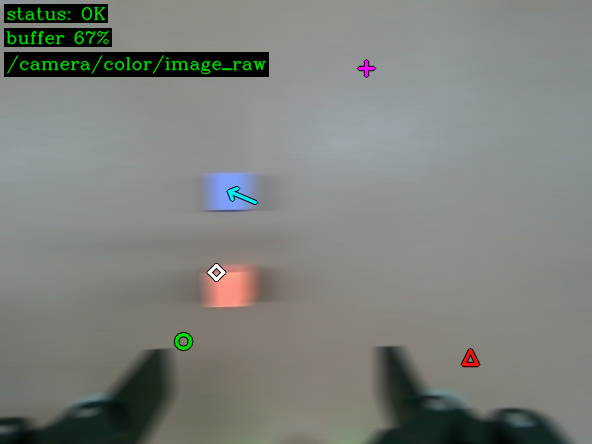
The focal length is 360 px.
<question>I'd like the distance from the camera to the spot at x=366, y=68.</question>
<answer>0.609 m</answer>
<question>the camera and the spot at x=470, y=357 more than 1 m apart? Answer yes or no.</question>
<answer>no</answer>
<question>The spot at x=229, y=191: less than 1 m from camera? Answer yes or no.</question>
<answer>yes</answer>
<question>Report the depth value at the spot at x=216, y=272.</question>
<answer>0.614 m</answer>
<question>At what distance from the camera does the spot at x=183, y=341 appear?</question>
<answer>0.684 m</answer>
